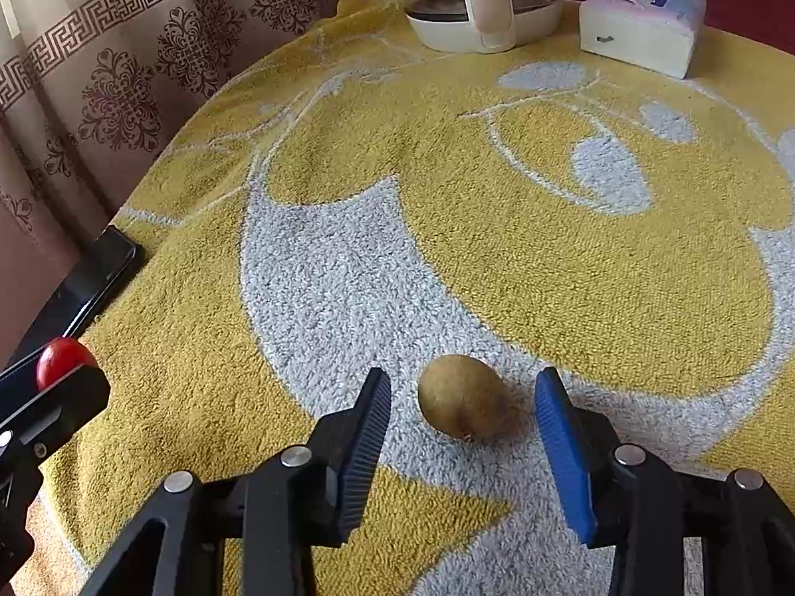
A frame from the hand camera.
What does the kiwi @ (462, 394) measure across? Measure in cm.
2.7 cm

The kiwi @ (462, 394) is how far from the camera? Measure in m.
0.115 m

